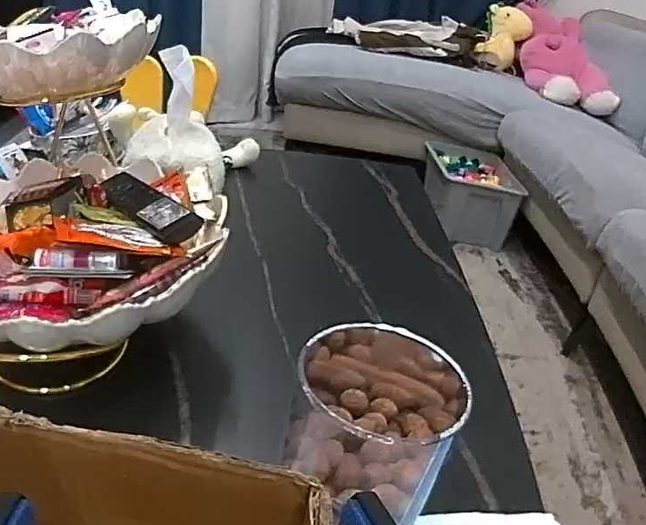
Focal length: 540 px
Question: how far between the surface at (464,139) and the surface at (261,0)
Answer: 3.6 feet

Question: Check whether the surface at (157,448) lies at a greater depth than the surface at (261,0).
Answer: No

Question: Estimate depth: the surface at (441,70).
Answer: 5.9 feet

Question: Give the 3D distance separating the surface at (286,262) and the surface at (441,70).
Answer: 4.7 feet

Question: Is the surface at (43,221) in front of the surface at (464,139), as seen from the camera?
Answer: Yes

Question: Say the depth of the surface at (286,262).
Answer: 2.1 feet

Question: Give me the range from the camera to the surface at (259,14).
Answer: 7.3 feet

